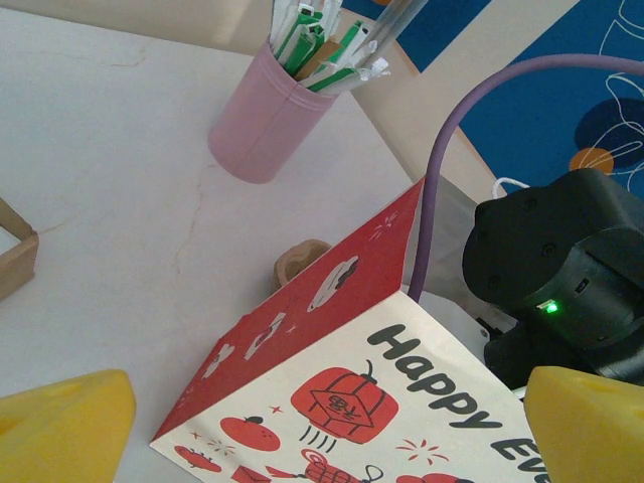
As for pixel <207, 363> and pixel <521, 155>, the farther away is pixel <521, 155>.
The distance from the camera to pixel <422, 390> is 0.165 m.
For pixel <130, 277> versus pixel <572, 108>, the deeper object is pixel <572, 108>.
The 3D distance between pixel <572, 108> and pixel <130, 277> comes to 0.708 m.
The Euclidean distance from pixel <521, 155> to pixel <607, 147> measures 0.128 m.
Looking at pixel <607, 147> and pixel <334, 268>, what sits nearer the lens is pixel <334, 268>.
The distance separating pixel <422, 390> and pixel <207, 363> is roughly 0.231 m.
